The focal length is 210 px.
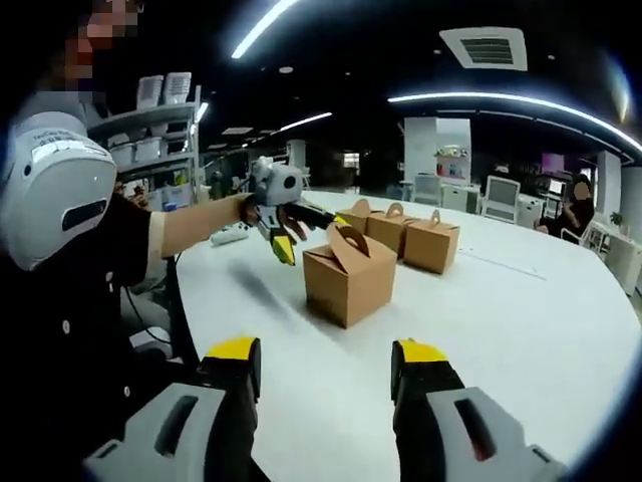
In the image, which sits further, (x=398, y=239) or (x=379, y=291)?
(x=398, y=239)

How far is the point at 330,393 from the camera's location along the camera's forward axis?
0.558ft

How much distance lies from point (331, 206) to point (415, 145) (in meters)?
4.89

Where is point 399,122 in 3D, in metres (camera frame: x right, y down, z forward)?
(1.864, -3.052, 4.529)

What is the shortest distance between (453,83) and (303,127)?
4.06 meters

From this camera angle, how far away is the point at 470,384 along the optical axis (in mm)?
147

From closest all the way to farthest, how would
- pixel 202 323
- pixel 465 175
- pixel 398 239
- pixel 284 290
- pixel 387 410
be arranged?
1. pixel 387 410
2. pixel 202 323
3. pixel 284 290
4. pixel 398 239
5. pixel 465 175

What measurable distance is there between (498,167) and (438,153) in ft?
5.45

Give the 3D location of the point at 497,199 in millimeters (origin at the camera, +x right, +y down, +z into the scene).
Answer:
(2010, -503, 1856)

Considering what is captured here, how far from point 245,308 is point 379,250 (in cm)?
22.1

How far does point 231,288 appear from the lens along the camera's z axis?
0.36 metres

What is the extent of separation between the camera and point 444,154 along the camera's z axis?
328.6 centimetres

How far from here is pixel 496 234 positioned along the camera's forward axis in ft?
1.94

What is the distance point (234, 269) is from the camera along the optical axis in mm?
428

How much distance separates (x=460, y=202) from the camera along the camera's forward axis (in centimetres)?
264.8

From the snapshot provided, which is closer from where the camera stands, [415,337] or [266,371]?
[266,371]

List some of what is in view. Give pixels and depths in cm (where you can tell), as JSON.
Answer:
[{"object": "lone paper box", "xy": [349, 279], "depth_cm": 24.1}, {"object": "white table", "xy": [522, 311]}]

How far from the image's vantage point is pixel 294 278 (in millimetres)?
393
